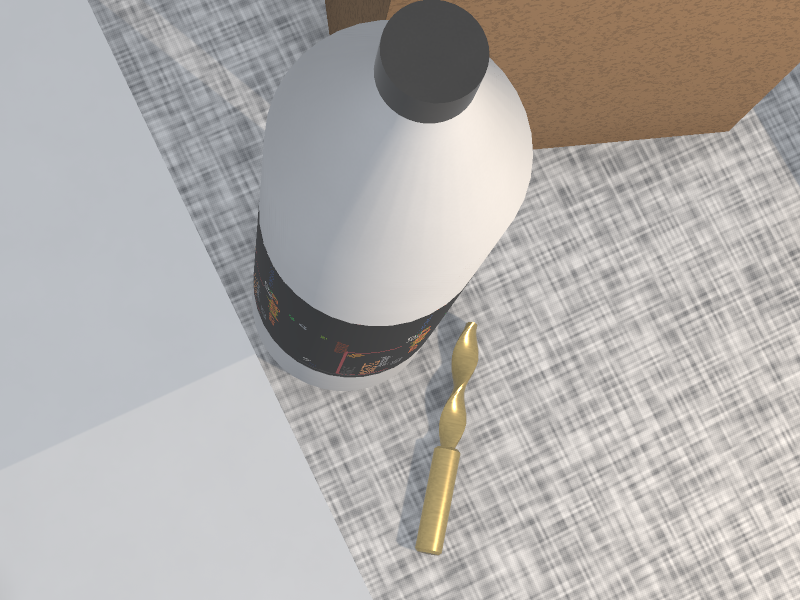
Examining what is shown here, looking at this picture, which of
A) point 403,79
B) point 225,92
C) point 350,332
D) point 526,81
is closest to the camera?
point 403,79

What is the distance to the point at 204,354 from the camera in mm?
1425

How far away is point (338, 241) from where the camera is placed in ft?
1.428

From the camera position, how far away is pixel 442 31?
0.378m

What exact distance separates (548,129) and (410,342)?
16.0 centimetres

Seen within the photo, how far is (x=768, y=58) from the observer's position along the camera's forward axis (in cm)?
62.1

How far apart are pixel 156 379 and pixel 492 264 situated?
0.786 metres

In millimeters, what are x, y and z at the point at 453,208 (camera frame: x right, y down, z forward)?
(16, -28, 424)

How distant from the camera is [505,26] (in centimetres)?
54.3

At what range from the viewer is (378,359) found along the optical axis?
0.590 meters

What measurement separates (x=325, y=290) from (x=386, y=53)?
12.8 centimetres

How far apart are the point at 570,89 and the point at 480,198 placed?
0.213 meters

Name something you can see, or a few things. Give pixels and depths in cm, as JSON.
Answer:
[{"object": "bottle", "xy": [382, 191], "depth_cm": 41.5}]

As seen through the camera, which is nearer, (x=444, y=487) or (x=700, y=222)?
(x=444, y=487)

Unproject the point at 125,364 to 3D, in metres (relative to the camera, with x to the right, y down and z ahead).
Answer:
(-0.279, 0.065, 1.413)

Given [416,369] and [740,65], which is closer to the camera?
[740,65]

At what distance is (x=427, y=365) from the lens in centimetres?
67.5

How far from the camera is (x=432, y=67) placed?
1.230ft
